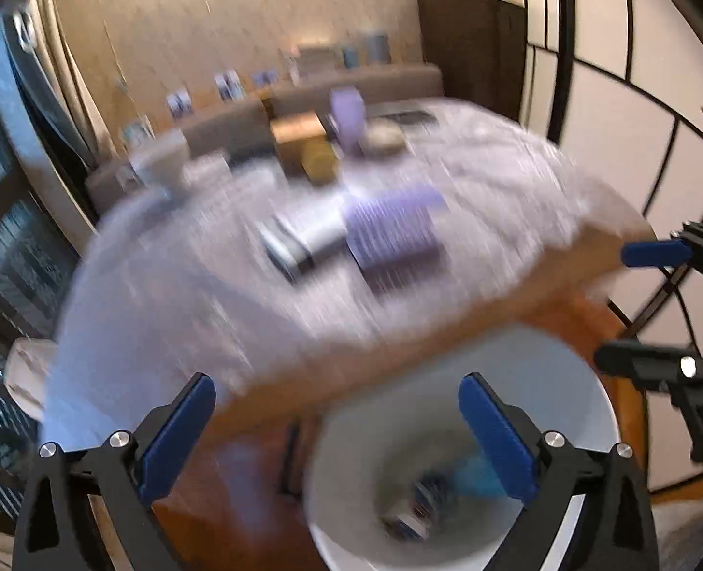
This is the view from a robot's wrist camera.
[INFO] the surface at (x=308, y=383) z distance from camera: 15.8 cm.
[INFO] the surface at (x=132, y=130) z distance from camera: 102.8 cm.
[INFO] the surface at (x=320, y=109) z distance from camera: 120.5 cm.
